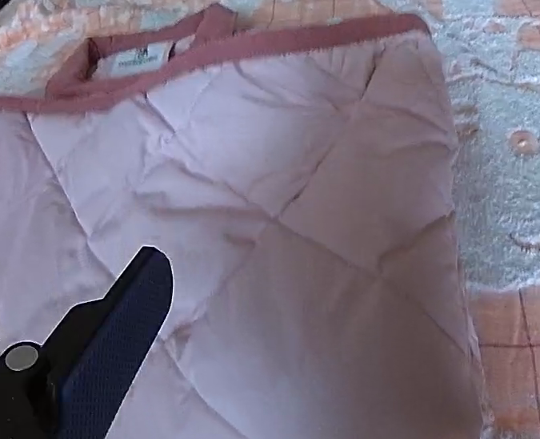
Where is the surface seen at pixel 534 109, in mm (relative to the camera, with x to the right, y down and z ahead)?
(191, -76, 313)

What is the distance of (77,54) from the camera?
0.52m

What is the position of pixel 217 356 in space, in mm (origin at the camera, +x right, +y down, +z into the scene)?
(-21, 52, 180)

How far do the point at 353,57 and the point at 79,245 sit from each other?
16.7cm

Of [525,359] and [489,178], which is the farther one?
[489,178]

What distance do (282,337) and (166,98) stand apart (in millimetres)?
141

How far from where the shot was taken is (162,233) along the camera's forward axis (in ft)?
0.74

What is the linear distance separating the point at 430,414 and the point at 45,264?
0.20m

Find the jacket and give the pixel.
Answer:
[238,236]

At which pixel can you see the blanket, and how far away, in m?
[513, 337], 0.226 m

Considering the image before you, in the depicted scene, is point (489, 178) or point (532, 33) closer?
point (489, 178)

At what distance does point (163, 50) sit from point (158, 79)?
0.873 feet

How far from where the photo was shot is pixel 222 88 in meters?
0.23

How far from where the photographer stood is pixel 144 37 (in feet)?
1.73

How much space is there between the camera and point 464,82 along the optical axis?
0.35 metres

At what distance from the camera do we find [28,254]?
249 mm

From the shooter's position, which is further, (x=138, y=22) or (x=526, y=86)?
(x=138, y=22)

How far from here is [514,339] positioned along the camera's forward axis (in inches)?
8.86

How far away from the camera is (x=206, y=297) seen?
19.7 centimetres
